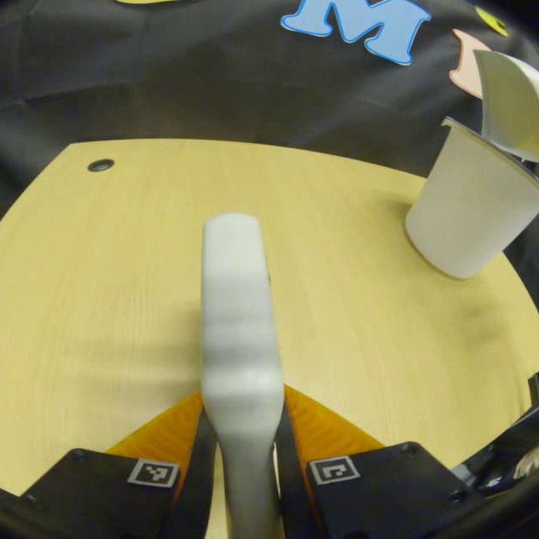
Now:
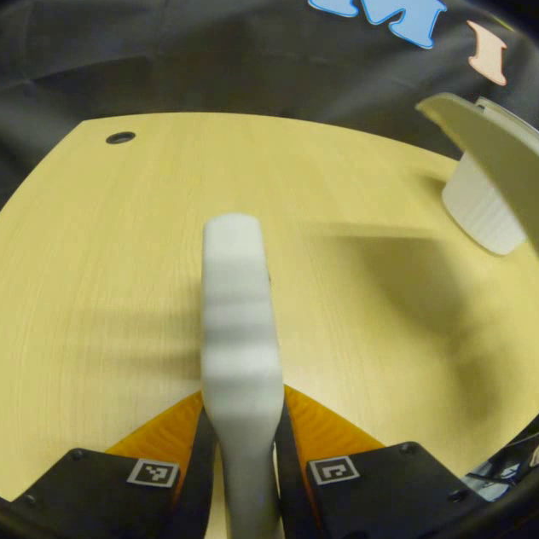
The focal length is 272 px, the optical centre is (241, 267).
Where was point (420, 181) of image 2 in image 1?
[385, 205]
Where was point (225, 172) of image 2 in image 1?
[187, 202]
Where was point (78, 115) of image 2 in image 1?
[64, 140]
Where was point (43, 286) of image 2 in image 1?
[26, 302]
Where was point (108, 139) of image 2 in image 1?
[90, 166]
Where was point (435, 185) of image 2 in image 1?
[399, 209]
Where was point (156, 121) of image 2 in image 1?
[136, 148]
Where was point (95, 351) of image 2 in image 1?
[63, 356]
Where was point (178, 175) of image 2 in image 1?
[146, 205]
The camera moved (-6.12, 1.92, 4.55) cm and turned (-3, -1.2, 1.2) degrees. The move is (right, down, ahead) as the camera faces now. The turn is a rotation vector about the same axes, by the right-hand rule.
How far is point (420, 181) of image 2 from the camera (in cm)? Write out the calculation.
Same point in image 1: (385, 205)
Lens distortion: too large to triangulate
Depth: about 49.3 cm
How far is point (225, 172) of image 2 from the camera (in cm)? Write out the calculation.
Same point in image 1: (187, 202)
Lens distortion: too large to triangulate
Depth: about 39.9 cm
